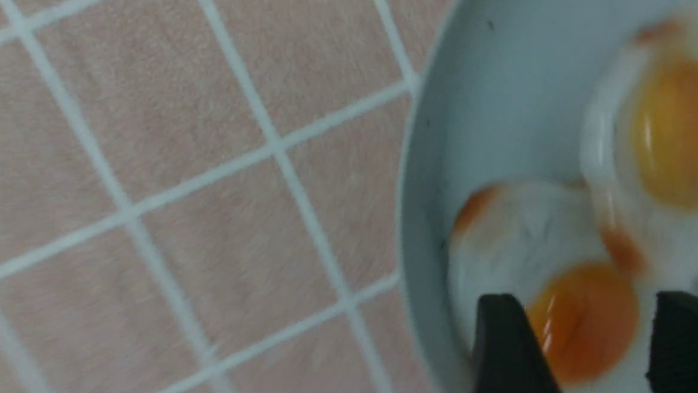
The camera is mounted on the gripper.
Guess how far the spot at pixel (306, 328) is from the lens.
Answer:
0.162 m
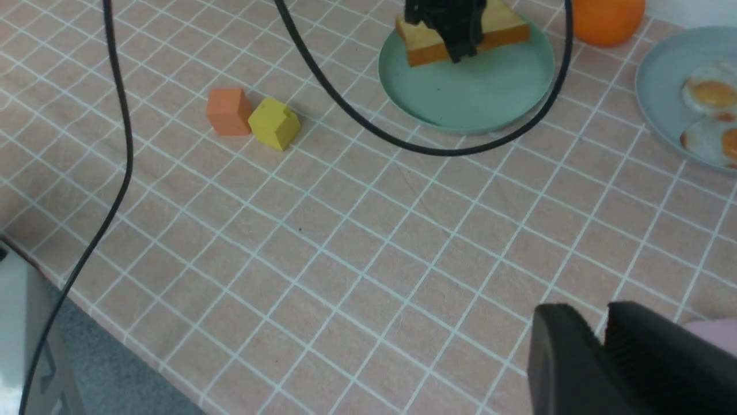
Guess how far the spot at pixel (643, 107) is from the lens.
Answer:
0.522 m
